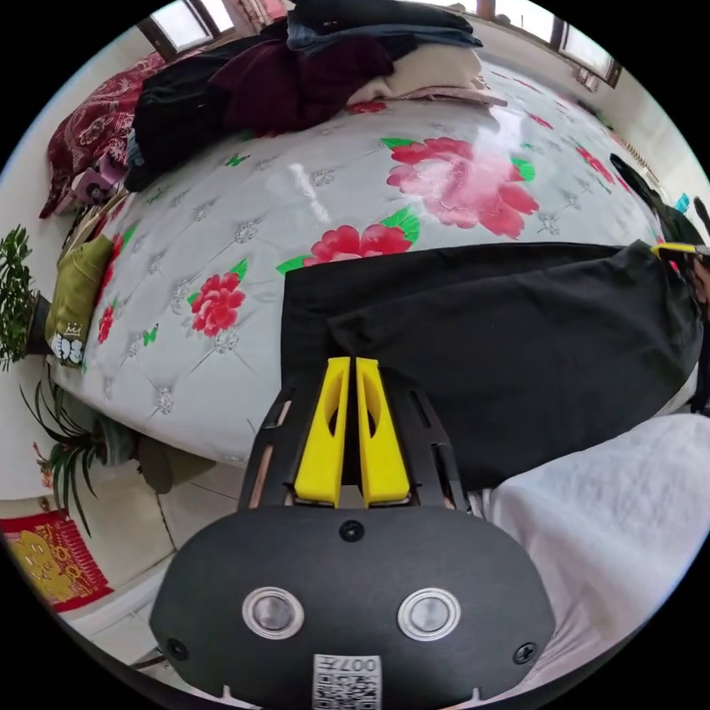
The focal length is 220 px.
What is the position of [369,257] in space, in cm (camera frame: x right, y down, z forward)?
(1.6, -10.9, 23.2)

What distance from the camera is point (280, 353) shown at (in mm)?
231

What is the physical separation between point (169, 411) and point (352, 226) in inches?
13.90

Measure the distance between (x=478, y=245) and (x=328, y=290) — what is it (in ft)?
0.601

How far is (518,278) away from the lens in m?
0.214

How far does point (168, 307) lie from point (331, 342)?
0.921 ft

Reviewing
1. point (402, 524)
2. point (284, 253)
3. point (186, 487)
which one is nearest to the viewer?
point (402, 524)

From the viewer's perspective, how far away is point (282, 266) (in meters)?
0.252

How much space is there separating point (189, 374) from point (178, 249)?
0.237 meters

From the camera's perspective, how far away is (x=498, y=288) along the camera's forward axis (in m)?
0.216

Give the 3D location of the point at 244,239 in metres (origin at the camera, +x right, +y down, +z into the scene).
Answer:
(-0.159, -0.166, 0.269)

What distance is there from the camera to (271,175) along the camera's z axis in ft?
0.940

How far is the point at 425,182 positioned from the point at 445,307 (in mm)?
192

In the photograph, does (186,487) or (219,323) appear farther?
(186,487)

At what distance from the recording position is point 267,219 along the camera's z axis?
0.881ft

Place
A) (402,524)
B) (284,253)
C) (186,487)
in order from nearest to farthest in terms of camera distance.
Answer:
(402,524) < (284,253) < (186,487)

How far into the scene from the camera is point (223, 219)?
11.14 inches

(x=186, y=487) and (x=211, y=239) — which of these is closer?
(x=211, y=239)

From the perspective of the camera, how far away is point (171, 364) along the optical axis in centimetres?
25.1

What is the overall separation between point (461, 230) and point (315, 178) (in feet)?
0.746

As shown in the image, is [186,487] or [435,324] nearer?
[435,324]

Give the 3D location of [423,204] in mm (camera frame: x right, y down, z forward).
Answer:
(88, -196, 240)

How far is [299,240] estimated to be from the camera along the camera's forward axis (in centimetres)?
25.5
